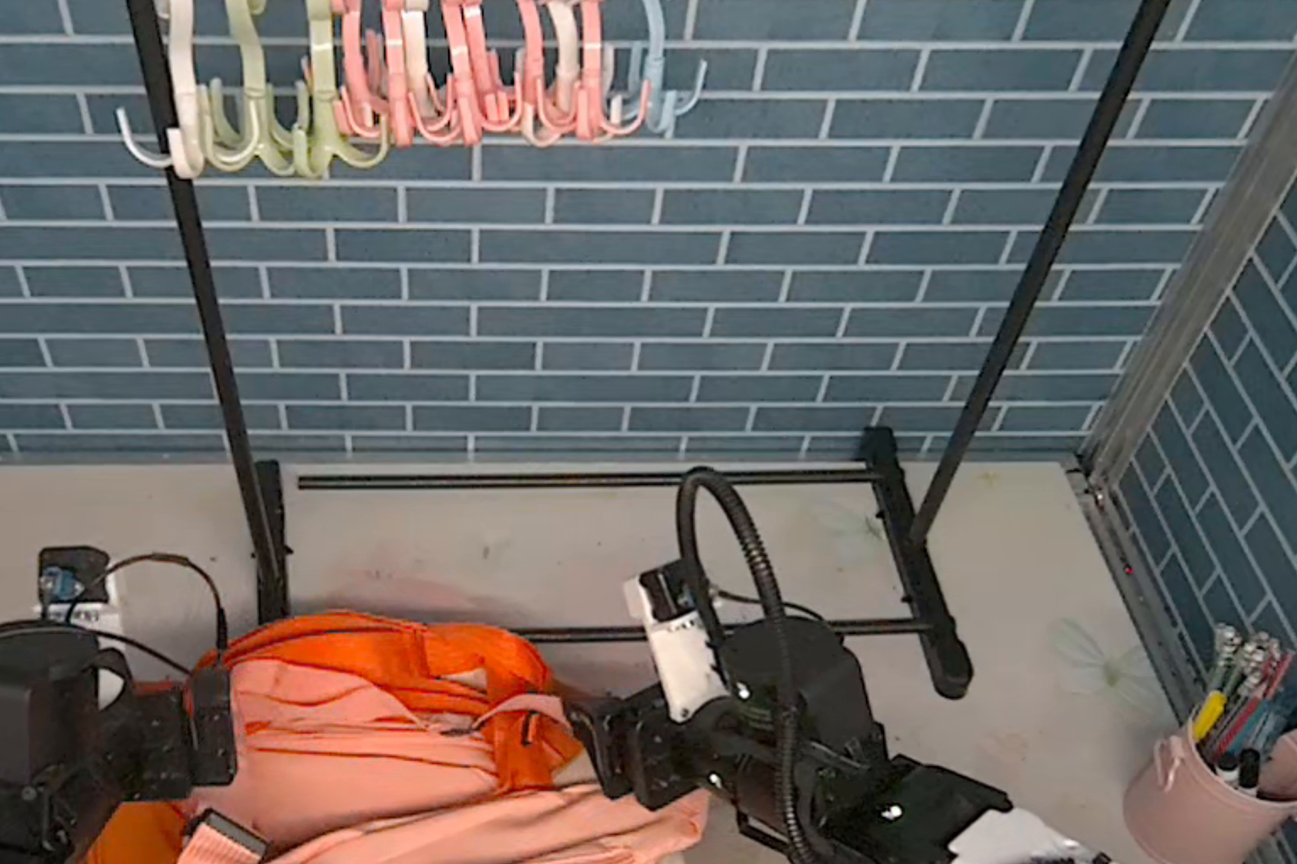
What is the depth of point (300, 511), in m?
1.208
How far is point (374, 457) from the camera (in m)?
1.275
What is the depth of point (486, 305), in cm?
112.0
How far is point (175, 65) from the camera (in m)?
0.728
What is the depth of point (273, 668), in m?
0.870
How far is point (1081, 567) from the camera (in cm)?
117.7
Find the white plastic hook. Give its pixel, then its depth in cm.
(181, 154), 72.3 cm
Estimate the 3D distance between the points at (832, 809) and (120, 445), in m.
0.862
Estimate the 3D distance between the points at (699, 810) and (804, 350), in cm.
56.8
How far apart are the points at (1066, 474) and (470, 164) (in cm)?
68.2
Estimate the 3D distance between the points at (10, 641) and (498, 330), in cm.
66.7
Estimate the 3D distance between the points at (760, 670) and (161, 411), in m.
0.777
